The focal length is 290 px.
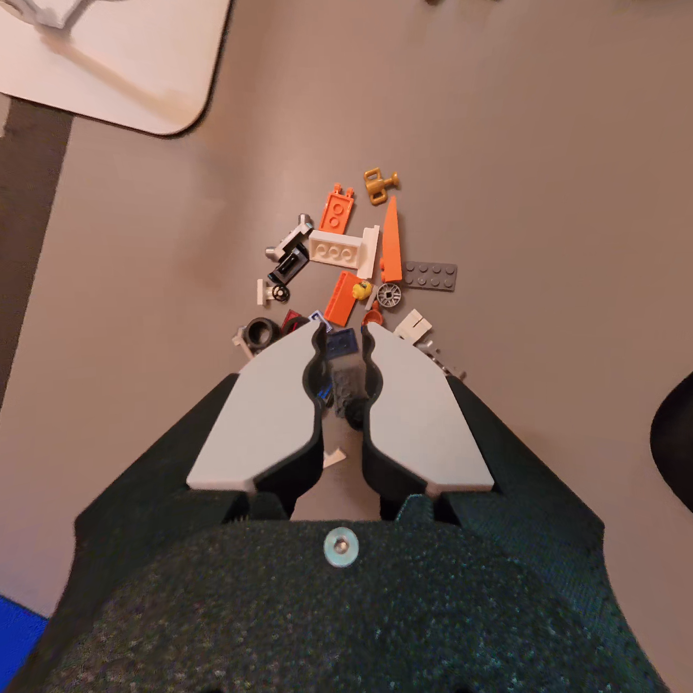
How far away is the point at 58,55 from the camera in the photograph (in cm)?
19.1

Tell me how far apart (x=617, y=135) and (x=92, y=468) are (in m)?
0.405

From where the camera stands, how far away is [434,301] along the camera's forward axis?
7.27 inches

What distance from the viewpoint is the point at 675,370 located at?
174 millimetres

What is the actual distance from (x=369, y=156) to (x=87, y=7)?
207 millimetres

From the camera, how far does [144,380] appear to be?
205mm

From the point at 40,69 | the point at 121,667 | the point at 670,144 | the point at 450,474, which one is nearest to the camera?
the point at 121,667

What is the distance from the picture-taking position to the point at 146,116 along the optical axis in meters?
0.189

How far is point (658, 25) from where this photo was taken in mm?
164

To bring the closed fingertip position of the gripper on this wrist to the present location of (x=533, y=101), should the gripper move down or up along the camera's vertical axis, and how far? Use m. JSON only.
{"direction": "up", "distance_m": 0.136}

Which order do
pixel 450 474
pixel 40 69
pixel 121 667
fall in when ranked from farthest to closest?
1. pixel 40 69
2. pixel 450 474
3. pixel 121 667

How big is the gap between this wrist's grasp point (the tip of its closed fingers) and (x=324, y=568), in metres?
0.107

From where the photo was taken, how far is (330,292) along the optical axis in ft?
0.624

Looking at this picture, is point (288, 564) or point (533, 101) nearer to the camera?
point (288, 564)

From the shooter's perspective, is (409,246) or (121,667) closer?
(121,667)

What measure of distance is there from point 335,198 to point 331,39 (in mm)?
97

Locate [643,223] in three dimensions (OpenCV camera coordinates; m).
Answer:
(0.174, -0.072, 0.171)

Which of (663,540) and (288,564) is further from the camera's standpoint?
(663,540)

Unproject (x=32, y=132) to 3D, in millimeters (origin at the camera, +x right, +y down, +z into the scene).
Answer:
(-216, -147, 200)

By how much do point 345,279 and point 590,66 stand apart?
0.187 metres

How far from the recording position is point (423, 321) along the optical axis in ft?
0.586

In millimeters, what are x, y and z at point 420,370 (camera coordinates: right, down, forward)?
(25, 8, 97)

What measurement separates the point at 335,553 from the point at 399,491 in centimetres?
2.3

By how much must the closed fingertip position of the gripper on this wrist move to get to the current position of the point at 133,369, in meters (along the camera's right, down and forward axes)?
(-0.149, 0.025, 0.061)

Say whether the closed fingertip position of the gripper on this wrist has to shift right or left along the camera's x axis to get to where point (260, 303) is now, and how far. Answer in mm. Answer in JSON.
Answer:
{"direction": "left", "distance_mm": 54}

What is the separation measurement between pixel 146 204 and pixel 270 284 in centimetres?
10.1

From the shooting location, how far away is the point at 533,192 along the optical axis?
176mm
